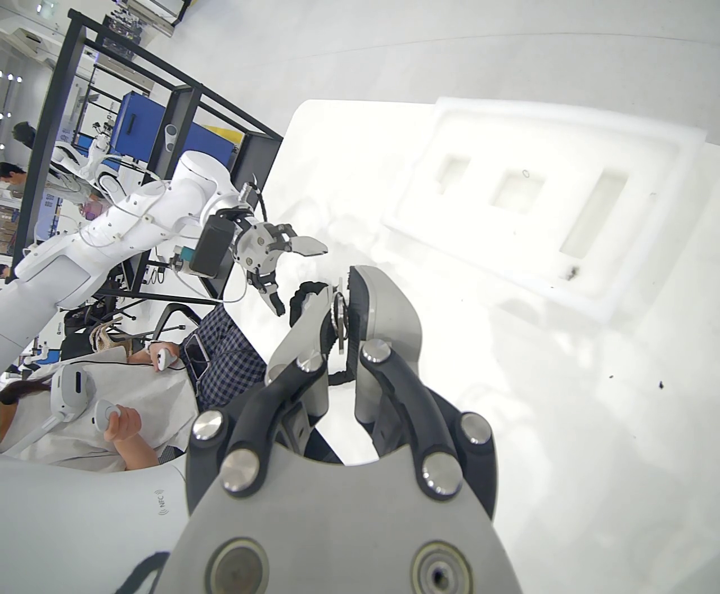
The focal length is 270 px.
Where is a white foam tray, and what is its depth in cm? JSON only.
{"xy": [556, 198], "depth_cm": 29.0}
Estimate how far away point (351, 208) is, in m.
0.52
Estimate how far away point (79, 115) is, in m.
3.33
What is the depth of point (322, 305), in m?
0.11
